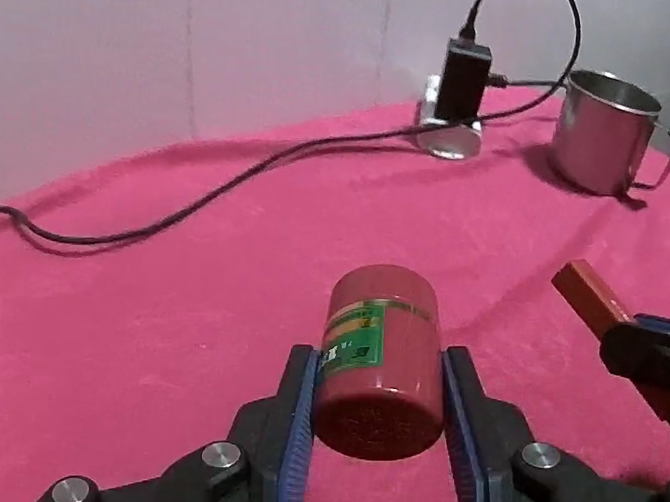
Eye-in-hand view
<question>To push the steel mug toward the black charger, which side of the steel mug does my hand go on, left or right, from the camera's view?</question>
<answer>right</answer>
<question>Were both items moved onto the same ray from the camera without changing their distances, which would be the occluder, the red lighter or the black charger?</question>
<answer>the red lighter</answer>
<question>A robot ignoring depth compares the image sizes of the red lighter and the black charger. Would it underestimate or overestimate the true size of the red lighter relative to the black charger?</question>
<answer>overestimate</answer>
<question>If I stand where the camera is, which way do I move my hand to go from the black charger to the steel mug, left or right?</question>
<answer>right</answer>
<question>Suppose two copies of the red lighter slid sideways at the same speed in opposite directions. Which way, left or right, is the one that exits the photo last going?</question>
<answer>left</answer>
